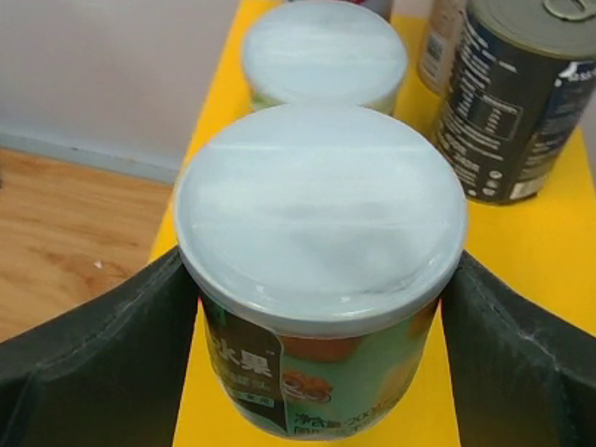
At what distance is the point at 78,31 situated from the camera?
62.8 centimetres

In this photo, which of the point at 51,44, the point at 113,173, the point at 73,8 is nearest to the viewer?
the point at 73,8

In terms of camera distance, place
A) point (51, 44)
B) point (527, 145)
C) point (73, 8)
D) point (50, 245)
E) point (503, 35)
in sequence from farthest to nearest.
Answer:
point (50, 245) → point (51, 44) → point (73, 8) → point (527, 145) → point (503, 35)

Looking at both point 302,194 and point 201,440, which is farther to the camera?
point 201,440

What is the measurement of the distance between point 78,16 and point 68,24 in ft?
0.07

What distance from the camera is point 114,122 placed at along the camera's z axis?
0.74 meters

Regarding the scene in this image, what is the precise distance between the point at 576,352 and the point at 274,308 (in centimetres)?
5.4

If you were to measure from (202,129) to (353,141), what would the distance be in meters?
0.22

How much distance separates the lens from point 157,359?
118mm

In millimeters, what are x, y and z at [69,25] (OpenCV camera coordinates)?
(-247, -215, 624)

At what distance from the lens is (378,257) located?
0.12 meters

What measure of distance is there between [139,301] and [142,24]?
550mm

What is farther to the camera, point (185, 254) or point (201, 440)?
point (201, 440)

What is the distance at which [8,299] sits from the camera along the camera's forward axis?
2.183 ft

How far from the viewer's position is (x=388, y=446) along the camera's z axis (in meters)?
0.24

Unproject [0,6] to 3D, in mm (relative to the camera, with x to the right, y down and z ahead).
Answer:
(-323, -237, 630)

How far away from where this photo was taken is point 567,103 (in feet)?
0.80

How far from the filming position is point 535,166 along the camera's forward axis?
0.28 m

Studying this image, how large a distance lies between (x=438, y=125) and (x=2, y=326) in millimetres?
549

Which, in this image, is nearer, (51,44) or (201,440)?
(201,440)

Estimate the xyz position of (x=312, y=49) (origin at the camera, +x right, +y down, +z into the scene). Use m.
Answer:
(0.007, -0.078, 0.250)

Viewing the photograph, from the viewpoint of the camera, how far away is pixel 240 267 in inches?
4.55

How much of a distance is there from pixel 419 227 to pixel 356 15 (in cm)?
17.5
